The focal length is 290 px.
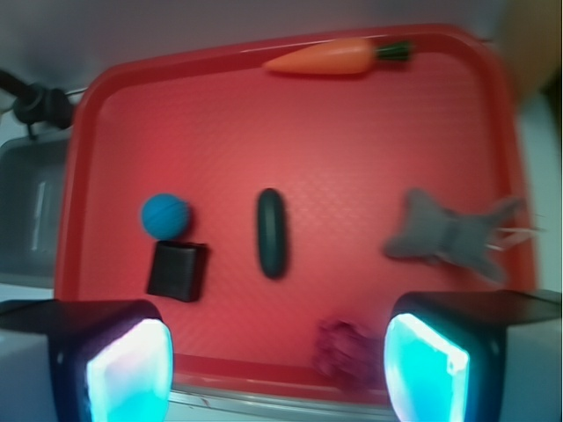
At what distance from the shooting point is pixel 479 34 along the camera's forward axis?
0.238m

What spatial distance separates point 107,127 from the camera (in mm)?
312

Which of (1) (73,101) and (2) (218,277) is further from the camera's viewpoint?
(1) (73,101)

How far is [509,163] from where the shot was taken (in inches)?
8.35

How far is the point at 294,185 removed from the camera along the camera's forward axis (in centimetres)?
25.4

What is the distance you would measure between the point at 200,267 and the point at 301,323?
97 mm

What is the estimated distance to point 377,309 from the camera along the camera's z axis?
0.224 meters

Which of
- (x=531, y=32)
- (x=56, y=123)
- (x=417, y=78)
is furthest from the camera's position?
(x=56, y=123)

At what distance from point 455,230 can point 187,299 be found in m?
0.207

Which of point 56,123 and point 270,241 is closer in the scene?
point 270,241

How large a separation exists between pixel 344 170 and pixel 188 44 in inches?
7.88

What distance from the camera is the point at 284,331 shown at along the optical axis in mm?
238

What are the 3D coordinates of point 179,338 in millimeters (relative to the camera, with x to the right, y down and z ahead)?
(-79, 110, 256)

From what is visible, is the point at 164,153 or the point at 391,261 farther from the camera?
the point at 164,153

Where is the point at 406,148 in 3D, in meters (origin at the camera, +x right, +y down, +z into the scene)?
(0.117, -0.056, 0.239)

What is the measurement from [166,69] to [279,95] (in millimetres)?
126

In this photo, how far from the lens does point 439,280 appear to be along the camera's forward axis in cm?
21.8

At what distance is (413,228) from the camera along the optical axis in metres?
0.207

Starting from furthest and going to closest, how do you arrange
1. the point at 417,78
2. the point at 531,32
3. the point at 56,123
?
the point at 56,123 > the point at 417,78 > the point at 531,32

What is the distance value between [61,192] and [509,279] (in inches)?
17.46

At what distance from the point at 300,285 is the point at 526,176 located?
7.74 inches

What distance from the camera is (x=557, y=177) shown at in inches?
8.46

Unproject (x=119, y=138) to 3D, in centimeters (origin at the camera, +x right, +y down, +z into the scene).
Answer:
(-16.0, -8.3, 30.6)
